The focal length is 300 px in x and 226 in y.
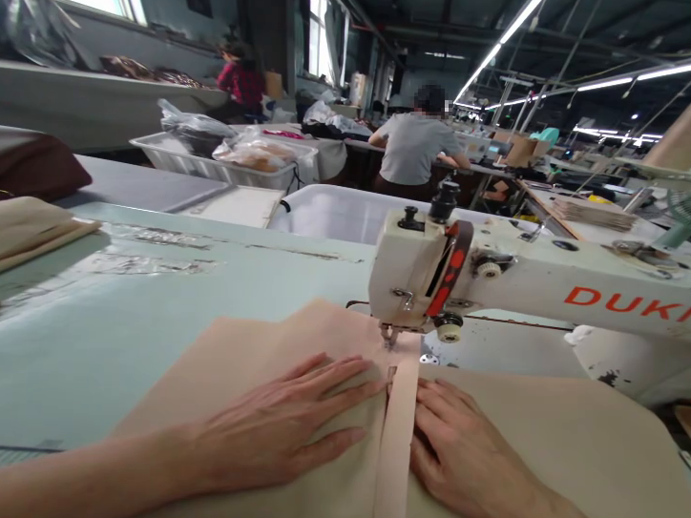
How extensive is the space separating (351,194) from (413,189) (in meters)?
0.68

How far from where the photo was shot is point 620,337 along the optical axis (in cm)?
27.8

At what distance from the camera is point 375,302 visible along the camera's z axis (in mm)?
251

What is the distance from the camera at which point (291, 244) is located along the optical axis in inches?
23.05

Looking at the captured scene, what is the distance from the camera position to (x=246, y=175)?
148.0 centimetres

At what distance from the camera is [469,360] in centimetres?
32.9

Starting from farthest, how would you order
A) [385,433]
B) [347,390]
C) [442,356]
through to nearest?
[442,356] → [347,390] → [385,433]

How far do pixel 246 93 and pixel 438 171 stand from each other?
2713 mm

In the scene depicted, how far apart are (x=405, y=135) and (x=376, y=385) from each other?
1.66m

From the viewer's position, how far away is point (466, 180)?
2.06 meters

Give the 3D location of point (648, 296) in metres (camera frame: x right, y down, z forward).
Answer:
(0.230, 0.037, 0.178)

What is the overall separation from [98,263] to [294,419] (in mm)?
407

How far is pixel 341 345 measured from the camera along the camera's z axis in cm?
34.3

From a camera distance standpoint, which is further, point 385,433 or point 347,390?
point 347,390

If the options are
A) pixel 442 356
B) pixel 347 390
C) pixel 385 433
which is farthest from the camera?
pixel 442 356

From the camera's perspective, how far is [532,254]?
0.634 feet

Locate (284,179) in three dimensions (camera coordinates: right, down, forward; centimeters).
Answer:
(-25.7, -47.8, 147.0)

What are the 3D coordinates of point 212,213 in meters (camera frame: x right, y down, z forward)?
(-0.286, -0.134, 0.766)

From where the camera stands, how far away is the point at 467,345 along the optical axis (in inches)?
13.97

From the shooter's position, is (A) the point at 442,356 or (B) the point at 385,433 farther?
(A) the point at 442,356

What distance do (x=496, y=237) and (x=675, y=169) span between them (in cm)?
35.5

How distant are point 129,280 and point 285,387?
1.012 feet
